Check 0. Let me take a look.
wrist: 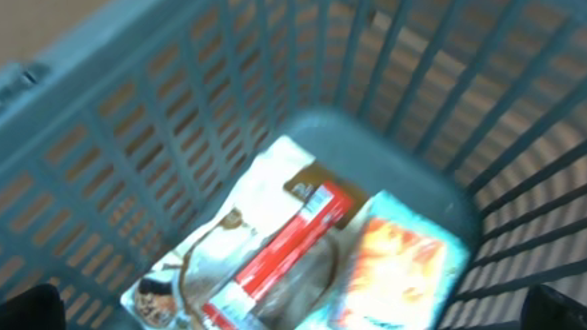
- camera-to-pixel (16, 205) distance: 9 inches
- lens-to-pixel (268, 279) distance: 15 inches
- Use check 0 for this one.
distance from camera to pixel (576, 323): 3 inches
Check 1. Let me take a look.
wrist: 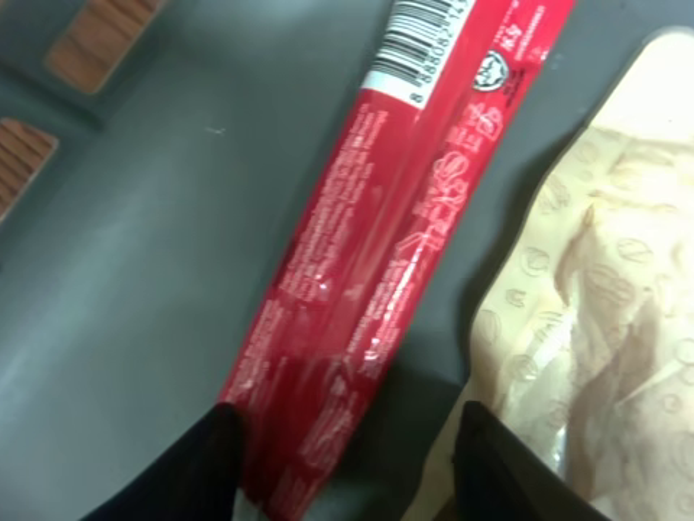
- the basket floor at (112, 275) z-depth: 4 inches
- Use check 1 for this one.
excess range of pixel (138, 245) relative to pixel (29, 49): 1 inch
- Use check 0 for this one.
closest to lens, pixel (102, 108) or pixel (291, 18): pixel (102, 108)
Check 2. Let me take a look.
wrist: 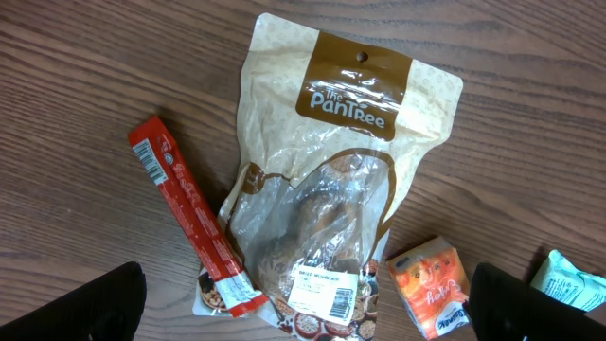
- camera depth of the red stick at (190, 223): 9 inches
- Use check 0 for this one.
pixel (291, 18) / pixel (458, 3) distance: 5 inches
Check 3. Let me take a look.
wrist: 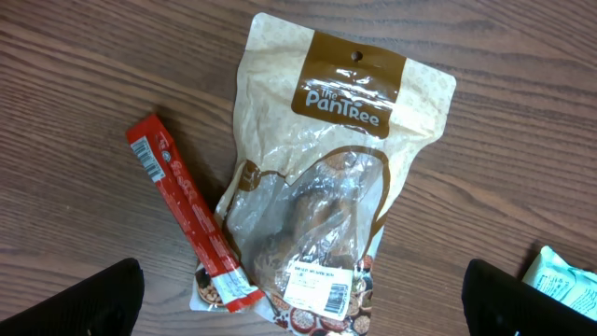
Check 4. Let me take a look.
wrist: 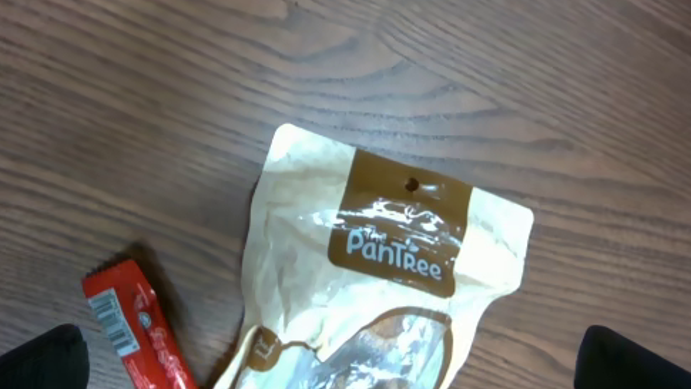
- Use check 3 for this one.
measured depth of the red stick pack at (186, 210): 9 inches
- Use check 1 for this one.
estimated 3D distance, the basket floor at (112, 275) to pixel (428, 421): 3 inches
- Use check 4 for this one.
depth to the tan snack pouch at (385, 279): 9 inches
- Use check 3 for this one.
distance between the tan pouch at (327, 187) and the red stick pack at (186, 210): 4 inches
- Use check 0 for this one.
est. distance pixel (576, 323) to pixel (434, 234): 9 inches
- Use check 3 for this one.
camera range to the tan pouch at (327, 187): 8 inches
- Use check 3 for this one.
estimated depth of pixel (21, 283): 9 inches
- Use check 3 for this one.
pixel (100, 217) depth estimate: 9 inches
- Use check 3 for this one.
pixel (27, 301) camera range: 10 inches
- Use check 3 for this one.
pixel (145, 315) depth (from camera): 10 inches
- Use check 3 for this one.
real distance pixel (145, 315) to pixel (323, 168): 8 inches
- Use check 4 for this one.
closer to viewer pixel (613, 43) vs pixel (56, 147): pixel (56, 147)
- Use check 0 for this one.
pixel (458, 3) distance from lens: 12 inches
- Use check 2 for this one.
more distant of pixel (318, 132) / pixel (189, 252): pixel (189, 252)
